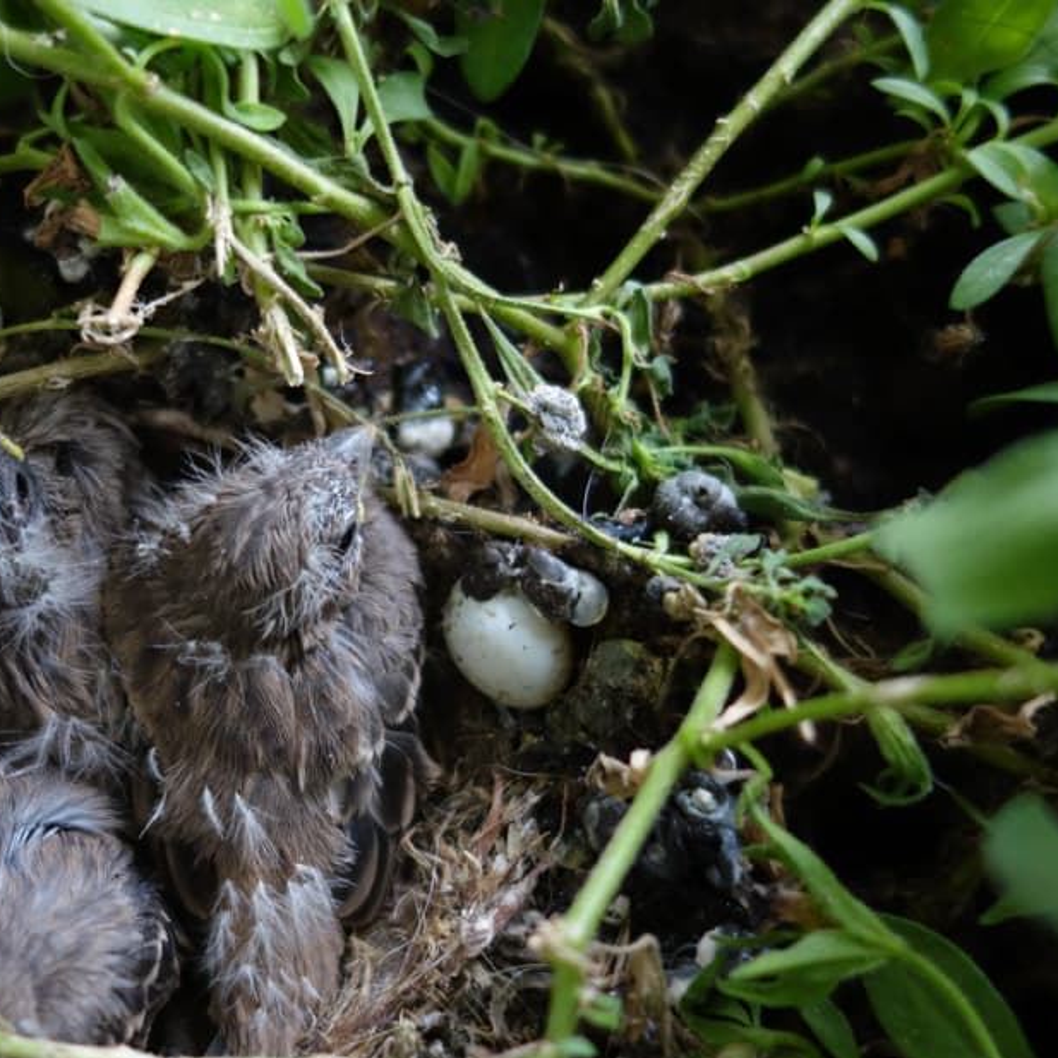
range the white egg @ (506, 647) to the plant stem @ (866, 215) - 0.064 m.
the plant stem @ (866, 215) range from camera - 0.221 m.
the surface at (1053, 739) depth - 0.209 m.
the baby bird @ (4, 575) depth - 0.235 m.
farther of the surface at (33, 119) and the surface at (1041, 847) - The surface at (33, 119).
